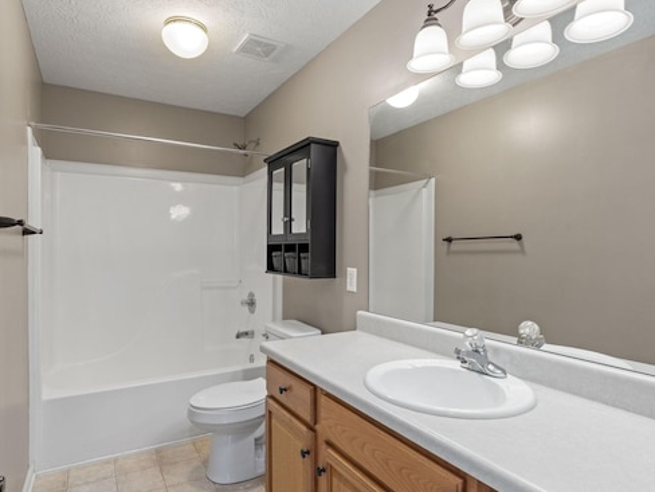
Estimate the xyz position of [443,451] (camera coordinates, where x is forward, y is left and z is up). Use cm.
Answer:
(89, -25, -44)

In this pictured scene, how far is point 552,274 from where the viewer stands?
1324 millimetres

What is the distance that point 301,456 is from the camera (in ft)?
4.76

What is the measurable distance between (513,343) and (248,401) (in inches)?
54.3

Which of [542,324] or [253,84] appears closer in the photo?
[542,324]

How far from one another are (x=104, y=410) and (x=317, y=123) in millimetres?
2088

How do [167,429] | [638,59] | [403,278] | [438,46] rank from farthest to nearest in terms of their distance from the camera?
[167,429] > [403,278] > [438,46] > [638,59]

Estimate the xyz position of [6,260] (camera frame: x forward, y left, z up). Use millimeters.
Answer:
(1442, 1204, -53)

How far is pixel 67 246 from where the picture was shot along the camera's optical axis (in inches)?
112

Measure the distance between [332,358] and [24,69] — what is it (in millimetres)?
2031

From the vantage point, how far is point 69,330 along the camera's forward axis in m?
2.81

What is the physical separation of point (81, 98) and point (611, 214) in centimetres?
321

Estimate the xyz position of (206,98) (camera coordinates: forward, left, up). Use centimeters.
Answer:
(307, 93, 112)

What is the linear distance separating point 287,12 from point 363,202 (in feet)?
3.28

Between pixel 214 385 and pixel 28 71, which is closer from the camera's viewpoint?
pixel 28 71

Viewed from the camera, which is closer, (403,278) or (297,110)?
(403,278)

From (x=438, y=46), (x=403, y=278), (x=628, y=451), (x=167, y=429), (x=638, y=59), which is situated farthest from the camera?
(x=167, y=429)

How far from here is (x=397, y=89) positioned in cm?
187

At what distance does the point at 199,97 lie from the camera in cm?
304

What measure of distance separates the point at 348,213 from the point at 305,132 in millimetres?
718

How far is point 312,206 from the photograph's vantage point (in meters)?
2.15

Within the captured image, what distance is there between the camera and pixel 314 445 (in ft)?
4.55

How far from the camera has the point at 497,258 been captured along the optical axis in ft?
4.90
